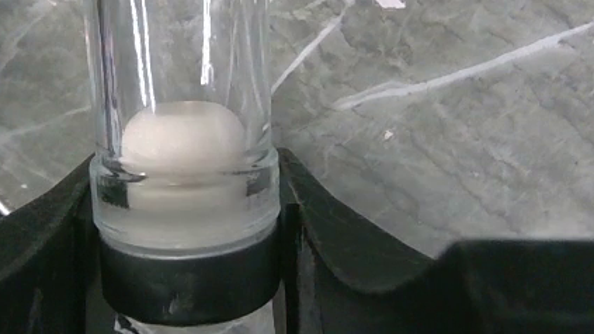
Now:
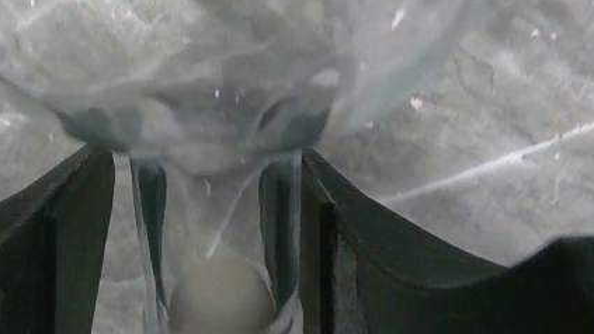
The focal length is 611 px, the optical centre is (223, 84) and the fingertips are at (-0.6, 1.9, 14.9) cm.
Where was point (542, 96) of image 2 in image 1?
out of view
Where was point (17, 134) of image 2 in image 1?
[62, 14]
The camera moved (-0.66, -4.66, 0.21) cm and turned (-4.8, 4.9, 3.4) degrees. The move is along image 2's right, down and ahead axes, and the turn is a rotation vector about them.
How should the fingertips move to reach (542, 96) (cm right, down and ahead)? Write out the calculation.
In image 1: out of view, so can't triangulate
Estimated depth: about 14.8 cm
Right of the camera = (x - centre x) * depth / focal length = (542 - 223) * 14.8 / 611 = 7.7 cm
Down from the camera = (y - centre y) * depth / focal length = (96 - 84) * 14.8 / 611 = 0.3 cm
From the fingertips = (right, down, depth) - fingertips = (7.7, 0.3, 14.8) - (-0.6, 1.9, 14.9) = (8.3, -1.6, -0.1) cm
Would the fingertips close on that exact spot? no
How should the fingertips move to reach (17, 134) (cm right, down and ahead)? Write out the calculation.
In image 1: (62, 14)
Lens distortion: small
Without the rotation = (62, 14) rotated by (4.8, -4.9, -3.4) degrees = (-3, -29)
Parallax in y = -29 - 134 = -163 px
Pixels from centre = -29 - 84 = -113 px
Depth = (focal length * move down - pixels from centre * move ahead) / parallax = (611 * (-4.66) - (-113) * 0.21) / (-163) = (-2847.26 - (-23.73)) / (-163) = -2823.53 / (-163) = 17.3 cm
Right of the camera = (x - centre x) * depth / focal length = (17 - 223) * 17.3 / 611 = -5.8 cm
Down from the camera = (y - centre y) * depth / focal length = (134 - 84) * 17.3 / 611 = 1.4 cm
From the fingertips = (right, down, depth) - fingertips = (-5.8, 1.4, 17.3) - (-0.6, 1.9, 14.9) = (-5.2, -0.5, 2.4) cm
Would the fingertips close on that exact spot? no
